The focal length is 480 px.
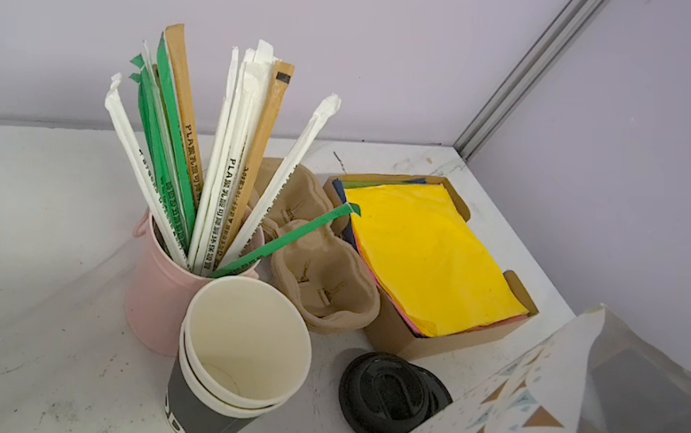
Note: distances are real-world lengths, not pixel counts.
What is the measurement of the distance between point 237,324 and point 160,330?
77mm

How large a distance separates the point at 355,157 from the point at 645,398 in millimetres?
548

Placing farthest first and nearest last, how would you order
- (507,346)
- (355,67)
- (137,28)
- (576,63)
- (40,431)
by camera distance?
(576,63)
(355,67)
(507,346)
(137,28)
(40,431)

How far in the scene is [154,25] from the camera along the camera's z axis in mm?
509

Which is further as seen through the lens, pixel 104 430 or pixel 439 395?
pixel 439 395

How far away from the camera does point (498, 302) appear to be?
0.606 metres

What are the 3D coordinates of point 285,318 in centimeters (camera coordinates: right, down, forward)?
(-4.4, 6.8, 33.6)

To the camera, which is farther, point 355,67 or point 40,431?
point 355,67

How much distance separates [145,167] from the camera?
318 mm

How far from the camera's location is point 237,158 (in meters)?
0.370

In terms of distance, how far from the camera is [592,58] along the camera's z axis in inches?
32.72

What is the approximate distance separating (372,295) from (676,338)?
47.8 cm

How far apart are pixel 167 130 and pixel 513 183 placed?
2.334 ft

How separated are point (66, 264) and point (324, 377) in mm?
268

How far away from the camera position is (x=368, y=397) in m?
0.451

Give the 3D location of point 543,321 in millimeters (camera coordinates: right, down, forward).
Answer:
(258, 138, 718)

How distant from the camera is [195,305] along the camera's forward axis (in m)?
0.296

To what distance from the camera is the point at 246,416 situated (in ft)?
0.951

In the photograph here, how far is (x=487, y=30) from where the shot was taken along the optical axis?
0.791m

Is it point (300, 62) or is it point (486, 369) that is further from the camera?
point (300, 62)

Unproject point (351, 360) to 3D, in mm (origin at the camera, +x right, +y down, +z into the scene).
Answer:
(3, 141, 499)

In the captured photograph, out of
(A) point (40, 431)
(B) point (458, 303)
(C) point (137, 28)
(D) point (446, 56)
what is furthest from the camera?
(D) point (446, 56)

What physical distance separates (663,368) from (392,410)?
0.256 metres
